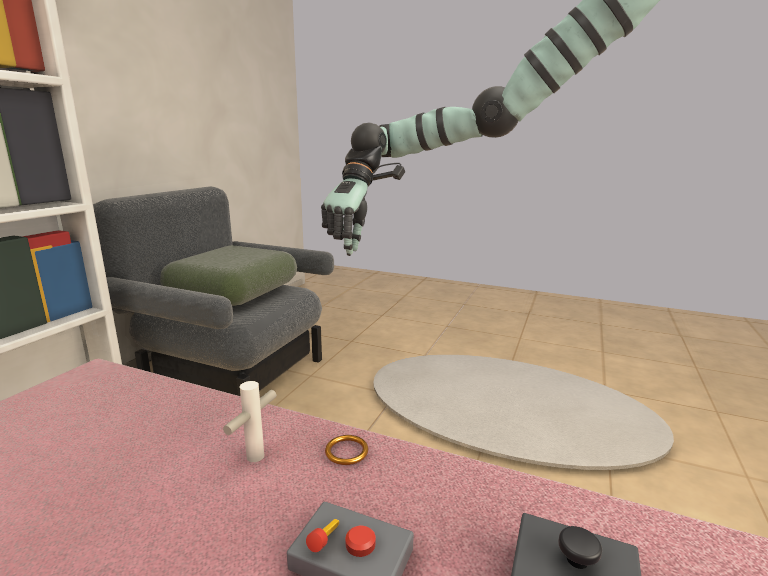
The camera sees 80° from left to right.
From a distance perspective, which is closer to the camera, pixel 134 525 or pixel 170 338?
pixel 134 525

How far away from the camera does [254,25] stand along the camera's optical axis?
3144 millimetres

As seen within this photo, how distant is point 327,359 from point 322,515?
2173mm

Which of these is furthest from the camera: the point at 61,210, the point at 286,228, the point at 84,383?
the point at 286,228

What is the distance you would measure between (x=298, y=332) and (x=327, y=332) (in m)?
0.73

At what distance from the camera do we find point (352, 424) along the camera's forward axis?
2129 millimetres

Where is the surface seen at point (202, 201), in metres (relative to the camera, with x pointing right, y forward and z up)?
(-0.995, 2.530, 0.474)

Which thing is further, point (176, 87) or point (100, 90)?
point (176, 87)

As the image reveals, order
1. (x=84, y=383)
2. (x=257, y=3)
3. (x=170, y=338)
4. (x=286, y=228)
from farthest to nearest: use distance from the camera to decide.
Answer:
(x=286, y=228)
(x=257, y=3)
(x=170, y=338)
(x=84, y=383)

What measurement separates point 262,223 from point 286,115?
2.879 ft

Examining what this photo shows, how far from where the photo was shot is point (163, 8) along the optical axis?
248.3 cm

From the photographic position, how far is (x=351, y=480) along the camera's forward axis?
699mm

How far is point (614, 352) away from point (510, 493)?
253.7 cm

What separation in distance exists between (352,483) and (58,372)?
1.82 metres

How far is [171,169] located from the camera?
2.67m

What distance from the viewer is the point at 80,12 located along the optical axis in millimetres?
2095

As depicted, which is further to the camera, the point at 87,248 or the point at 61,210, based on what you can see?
the point at 87,248

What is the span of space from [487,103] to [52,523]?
0.98 metres

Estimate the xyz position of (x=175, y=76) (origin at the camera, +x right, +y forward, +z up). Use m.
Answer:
(-1.179, 2.610, 1.196)

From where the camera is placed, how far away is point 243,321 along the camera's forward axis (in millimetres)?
2109

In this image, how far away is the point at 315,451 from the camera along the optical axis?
76.3cm

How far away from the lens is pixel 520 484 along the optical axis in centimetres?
69.5

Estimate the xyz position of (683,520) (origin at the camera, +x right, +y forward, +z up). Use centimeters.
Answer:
(41.0, 63.2, -31.8)
